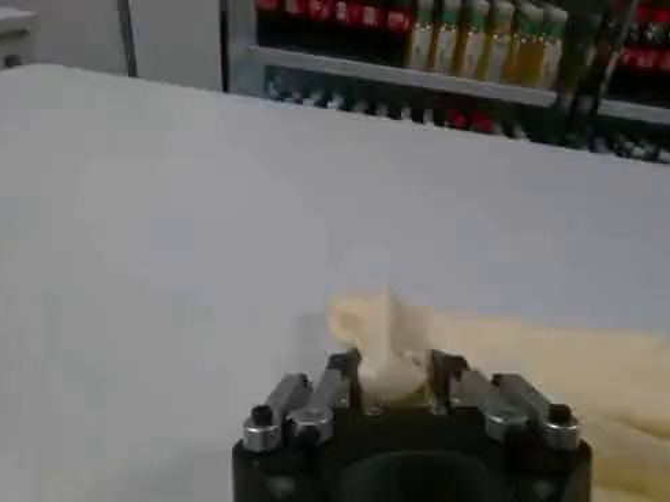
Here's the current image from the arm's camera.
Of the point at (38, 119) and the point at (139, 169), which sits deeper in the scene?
the point at (38, 119)

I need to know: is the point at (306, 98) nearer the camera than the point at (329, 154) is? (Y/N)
N

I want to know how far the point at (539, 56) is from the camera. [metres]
about 1.201 metres

